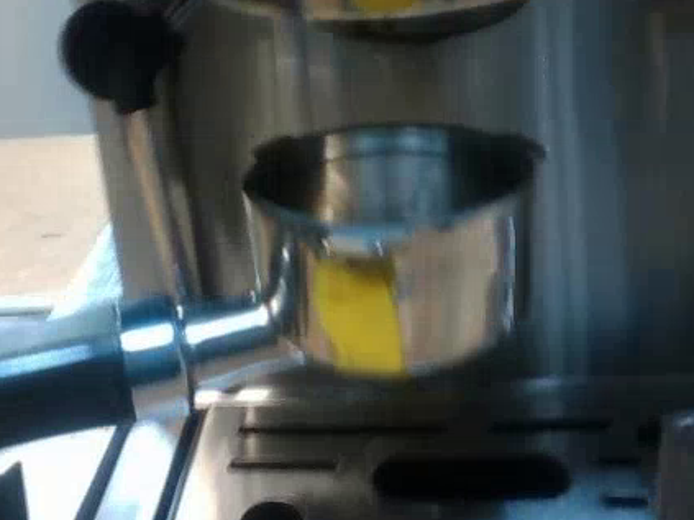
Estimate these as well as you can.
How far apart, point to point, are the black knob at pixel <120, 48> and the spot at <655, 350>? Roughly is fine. about 0.18m
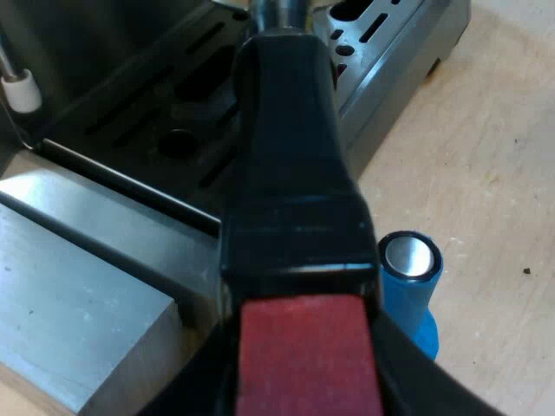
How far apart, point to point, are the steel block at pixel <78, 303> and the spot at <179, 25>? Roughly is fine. about 0.18m
